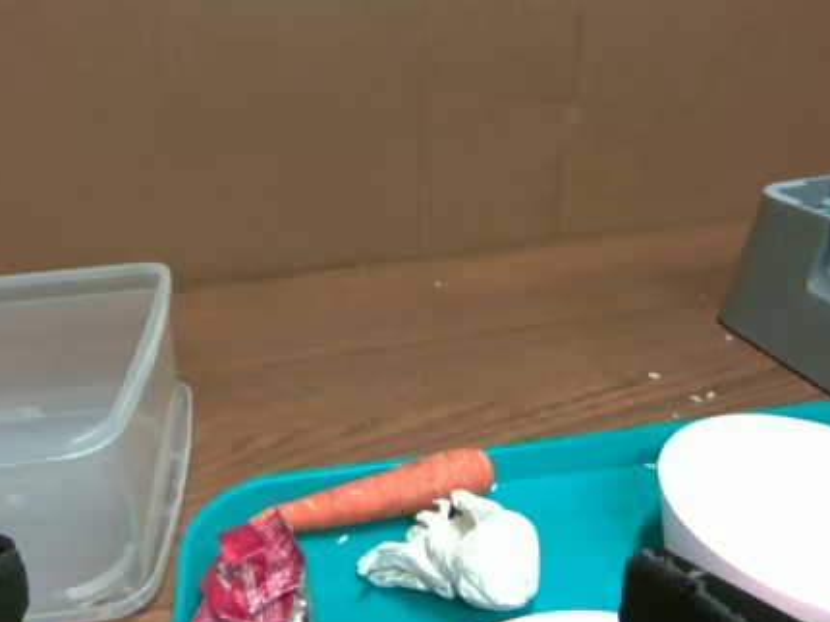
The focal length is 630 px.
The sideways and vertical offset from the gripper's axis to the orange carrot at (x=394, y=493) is 3.5 cm right and 13.2 cm down.
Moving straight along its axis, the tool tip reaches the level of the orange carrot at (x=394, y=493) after 18.1 cm.
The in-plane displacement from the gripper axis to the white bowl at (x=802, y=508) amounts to 19.9 cm right and 10.2 cm down.
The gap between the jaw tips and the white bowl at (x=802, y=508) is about 26.0 cm.
